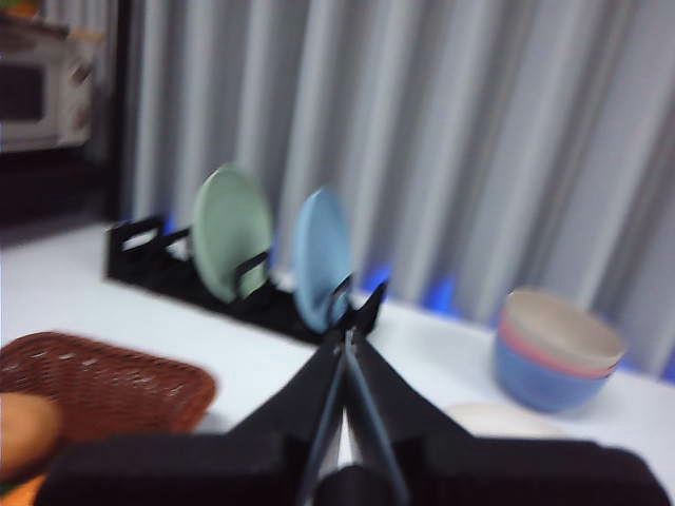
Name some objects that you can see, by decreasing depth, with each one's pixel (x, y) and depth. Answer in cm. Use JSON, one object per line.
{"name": "white microwave", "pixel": [46, 77], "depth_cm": 77.7}
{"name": "gray curtain", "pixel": [474, 151], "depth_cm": 76.2}
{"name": "black dish rack", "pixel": [139, 253], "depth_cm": 72.6}
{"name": "green plate", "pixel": [231, 226], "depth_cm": 72.1}
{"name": "blue plate", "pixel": [321, 239], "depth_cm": 69.4}
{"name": "beige bowl", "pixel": [546, 324], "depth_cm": 65.0}
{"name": "pink bowl", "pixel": [505, 332], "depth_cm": 59.6}
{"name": "blue bowl", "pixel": [539, 387], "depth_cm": 57.3}
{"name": "brown woven basket", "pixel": [101, 390], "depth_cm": 44.2}
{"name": "orange-brown food item", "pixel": [30, 424], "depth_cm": 34.0}

